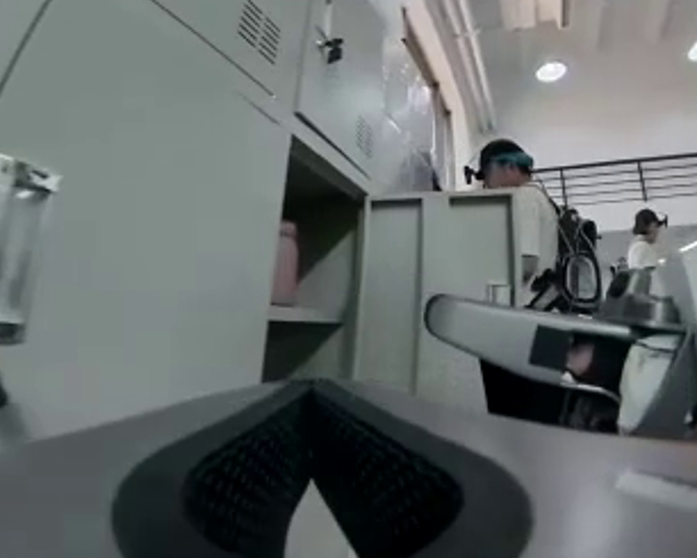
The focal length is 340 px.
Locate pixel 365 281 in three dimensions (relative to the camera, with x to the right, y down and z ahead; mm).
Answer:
(30, 4, 602)

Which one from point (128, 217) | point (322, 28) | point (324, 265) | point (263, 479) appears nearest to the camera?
point (263, 479)

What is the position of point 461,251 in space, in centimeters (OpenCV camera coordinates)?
(18.3, -4.1, 55.1)

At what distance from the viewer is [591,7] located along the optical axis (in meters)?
3.463

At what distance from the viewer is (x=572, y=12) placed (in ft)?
11.454

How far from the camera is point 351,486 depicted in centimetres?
9.4

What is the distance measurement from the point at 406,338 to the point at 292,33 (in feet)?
1.612

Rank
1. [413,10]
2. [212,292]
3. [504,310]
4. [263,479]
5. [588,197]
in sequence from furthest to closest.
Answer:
[588,197]
[413,10]
[212,292]
[504,310]
[263,479]

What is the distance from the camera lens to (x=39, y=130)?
152 mm

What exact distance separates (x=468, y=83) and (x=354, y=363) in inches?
232.45

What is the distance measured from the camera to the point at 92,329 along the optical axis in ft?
0.652

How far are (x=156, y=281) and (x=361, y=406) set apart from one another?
21.2 centimetres

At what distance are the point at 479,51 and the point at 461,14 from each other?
1.034 metres

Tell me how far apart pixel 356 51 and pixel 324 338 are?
548 millimetres

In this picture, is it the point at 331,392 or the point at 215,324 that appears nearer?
the point at 331,392

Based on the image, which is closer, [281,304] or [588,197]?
[281,304]

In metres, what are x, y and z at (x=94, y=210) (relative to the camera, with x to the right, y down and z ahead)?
(-0.171, -0.041, 0.194)

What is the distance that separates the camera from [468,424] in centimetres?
8.6

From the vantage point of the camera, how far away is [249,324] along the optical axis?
0.342 m

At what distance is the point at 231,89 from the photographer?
29.6 centimetres

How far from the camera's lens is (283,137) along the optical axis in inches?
14.79

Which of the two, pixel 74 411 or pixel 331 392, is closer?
pixel 331 392

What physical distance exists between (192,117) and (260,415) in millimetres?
269
